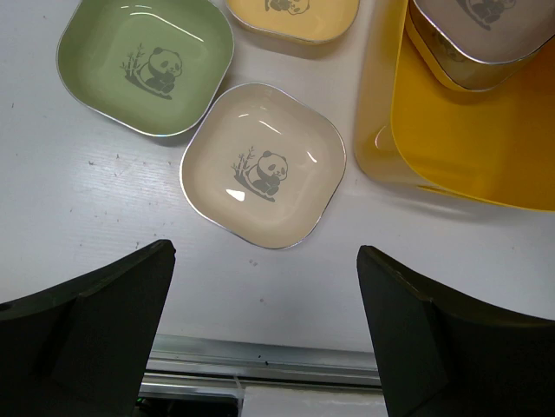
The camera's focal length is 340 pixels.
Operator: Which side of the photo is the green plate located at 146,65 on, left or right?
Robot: left
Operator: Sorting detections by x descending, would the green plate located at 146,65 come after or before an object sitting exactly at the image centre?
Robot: after
